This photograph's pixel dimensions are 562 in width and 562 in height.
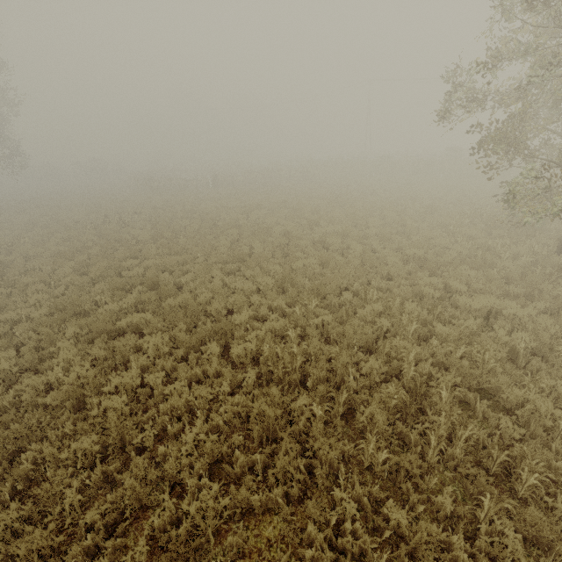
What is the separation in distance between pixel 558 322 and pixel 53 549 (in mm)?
10530

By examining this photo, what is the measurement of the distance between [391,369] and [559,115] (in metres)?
11.7

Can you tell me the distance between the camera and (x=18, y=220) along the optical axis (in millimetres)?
20656

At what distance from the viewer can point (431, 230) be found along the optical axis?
13.5 meters

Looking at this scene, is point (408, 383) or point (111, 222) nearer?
point (408, 383)

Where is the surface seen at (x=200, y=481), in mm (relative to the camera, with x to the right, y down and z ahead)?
(-1271, 3174, 4445)

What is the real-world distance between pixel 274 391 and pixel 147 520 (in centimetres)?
255

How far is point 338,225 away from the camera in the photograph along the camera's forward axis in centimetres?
1556

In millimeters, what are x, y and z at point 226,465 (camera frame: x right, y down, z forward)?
(-839, 2873, 4367)

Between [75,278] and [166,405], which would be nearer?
[166,405]

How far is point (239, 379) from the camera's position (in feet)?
19.4

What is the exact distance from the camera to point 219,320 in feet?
27.2

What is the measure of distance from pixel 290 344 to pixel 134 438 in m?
3.51

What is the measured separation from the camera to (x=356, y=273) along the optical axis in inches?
386

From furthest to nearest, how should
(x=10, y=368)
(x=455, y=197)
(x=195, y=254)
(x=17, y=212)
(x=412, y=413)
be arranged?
(x=17, y=212)
(x=455, y=197)
(x=195, y=254)
(x=10, y=368)
(x=412, y=413)

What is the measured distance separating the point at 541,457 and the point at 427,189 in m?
21.4

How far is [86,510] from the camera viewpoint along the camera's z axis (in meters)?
4.22

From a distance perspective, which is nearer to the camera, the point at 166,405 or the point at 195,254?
the point at 166,405

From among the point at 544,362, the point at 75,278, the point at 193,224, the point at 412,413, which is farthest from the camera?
the point at 193,224

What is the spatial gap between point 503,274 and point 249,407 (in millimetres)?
8644

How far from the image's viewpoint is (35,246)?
15.0 meters

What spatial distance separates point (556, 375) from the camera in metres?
5.43
